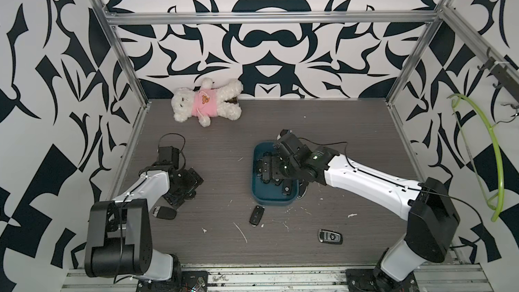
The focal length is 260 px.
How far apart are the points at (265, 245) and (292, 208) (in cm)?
15.4
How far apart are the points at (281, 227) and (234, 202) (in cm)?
18.0
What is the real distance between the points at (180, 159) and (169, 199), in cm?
13.8
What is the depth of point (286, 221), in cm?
87.3
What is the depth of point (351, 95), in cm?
125.9
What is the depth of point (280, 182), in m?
0.950
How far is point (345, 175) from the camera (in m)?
0.546
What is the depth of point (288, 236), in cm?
84.6
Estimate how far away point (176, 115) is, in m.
1.136
